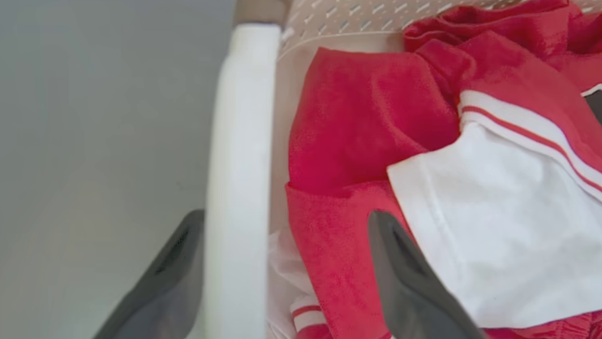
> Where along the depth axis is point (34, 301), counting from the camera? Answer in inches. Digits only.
7
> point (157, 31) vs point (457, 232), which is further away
point (157, 31)
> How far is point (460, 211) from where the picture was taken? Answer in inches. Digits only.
6
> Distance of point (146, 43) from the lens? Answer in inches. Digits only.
8
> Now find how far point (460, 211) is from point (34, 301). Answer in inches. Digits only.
8
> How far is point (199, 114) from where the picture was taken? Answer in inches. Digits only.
8
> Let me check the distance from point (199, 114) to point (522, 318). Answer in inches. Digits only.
7
